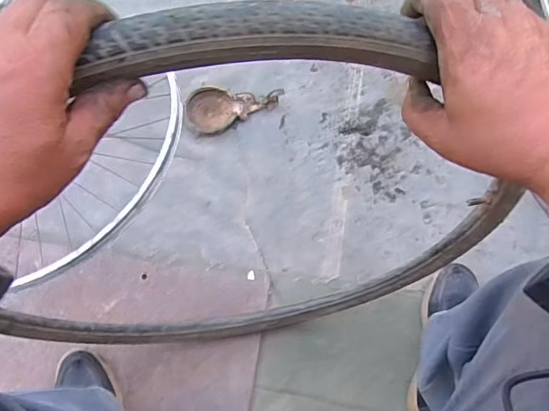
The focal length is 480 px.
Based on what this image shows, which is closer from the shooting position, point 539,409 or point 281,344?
point 539,409

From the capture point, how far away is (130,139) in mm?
931

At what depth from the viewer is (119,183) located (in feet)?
2.958

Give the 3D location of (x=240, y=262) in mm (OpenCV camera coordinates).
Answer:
(-60, 101, 851)

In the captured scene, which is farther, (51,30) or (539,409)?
(539,409)

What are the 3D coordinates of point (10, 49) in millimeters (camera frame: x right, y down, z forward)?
(-126, -75, 224)

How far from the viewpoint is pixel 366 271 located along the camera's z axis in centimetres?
84.7

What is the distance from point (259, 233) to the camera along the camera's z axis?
87.3cm

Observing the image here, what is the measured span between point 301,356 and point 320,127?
0.443 meters

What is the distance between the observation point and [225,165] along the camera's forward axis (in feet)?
3.001

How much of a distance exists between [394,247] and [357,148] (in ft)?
0.680

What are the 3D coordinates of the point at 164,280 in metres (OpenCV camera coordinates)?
(-0.192, 0.131, 0.834)

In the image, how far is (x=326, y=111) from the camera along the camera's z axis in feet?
3.206

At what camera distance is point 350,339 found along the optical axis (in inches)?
31.92

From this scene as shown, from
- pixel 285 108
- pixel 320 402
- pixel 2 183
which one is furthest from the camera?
pixel 285 108

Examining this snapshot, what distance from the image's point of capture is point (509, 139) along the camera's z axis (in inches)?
10.91

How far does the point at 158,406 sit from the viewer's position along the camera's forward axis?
2.509ft

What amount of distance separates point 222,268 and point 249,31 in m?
0.622

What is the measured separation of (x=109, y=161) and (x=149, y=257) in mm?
213

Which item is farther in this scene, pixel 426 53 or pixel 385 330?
pixel 385 330

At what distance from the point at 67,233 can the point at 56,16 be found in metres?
0.714

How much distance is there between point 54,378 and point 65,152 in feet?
2.172

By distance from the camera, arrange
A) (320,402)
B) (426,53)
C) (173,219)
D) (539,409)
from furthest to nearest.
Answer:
1. (173,219)
2. (320,402)
3. (539,409)
4. (426,53)
